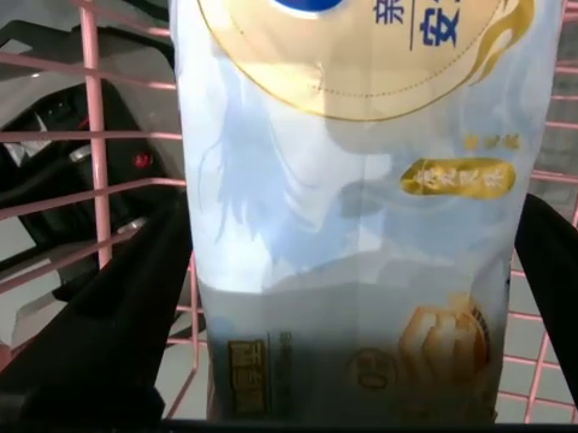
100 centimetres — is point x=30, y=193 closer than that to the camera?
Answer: yes
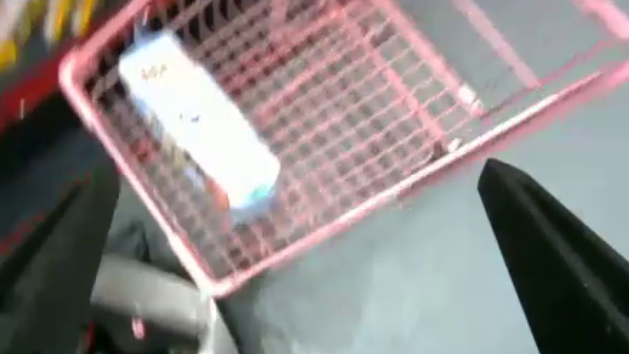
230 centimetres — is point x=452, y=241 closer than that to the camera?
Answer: yes
